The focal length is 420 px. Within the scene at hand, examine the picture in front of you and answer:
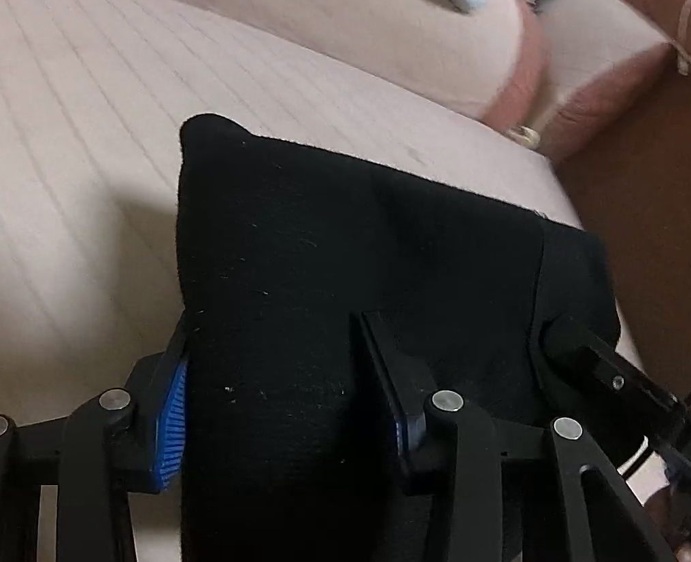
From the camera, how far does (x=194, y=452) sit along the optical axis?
0.284 feet

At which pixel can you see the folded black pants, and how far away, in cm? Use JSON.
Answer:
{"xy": [352, 268], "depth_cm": 13.0}

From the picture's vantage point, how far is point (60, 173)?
0.609 ft

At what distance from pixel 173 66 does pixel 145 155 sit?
0.364 ft

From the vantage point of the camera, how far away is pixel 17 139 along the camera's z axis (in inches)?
6.94

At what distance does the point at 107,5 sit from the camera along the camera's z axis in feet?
0.924

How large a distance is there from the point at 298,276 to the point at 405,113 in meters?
0.387

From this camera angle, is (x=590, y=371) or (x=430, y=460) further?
(x=590, y=371)

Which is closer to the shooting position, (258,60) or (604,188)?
(258,60)

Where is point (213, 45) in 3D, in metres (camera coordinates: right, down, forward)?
(-0.117, -0.215, 0.327)

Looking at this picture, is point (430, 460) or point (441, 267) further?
point (441, 267)

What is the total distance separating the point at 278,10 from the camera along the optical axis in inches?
16.18

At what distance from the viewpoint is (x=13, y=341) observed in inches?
5.38

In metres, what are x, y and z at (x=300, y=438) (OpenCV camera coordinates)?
(-0.010, 0.038, 0.096)

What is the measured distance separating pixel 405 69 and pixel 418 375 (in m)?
0.507

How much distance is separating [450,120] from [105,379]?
1.655 ft

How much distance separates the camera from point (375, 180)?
0.487 feet

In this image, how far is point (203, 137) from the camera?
127mm
